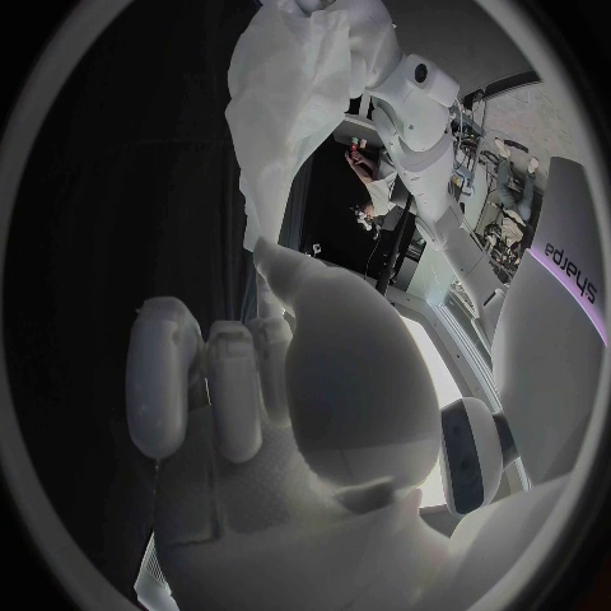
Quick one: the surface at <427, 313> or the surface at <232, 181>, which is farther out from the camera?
The surface at <427, 313>

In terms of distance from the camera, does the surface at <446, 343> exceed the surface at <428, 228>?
Yes

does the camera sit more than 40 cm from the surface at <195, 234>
Yes

